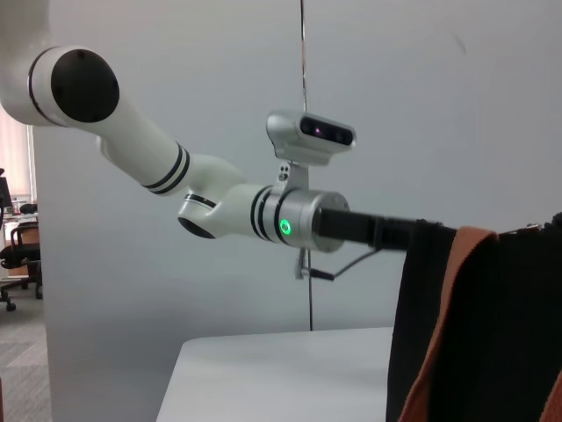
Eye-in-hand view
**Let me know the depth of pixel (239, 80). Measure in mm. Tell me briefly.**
859 millimetres, roughly.

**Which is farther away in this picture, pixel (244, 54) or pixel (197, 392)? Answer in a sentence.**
Pixel (244, 54) is the more distant one.

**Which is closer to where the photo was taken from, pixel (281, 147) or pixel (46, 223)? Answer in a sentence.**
Pixel (281, 147) is nearer the lens.

